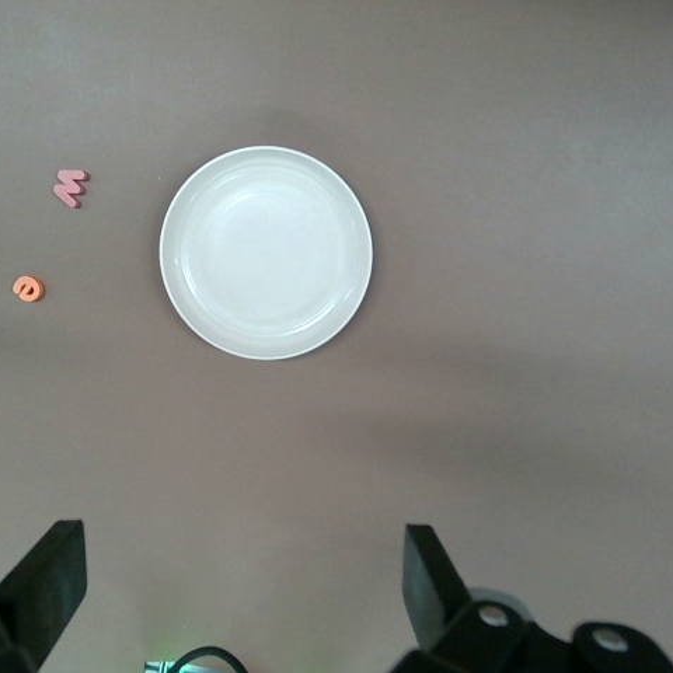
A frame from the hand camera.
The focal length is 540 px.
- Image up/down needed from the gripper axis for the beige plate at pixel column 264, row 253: Up.
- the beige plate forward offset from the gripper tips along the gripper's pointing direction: 372 mm.
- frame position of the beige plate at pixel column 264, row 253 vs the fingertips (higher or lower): Higher.
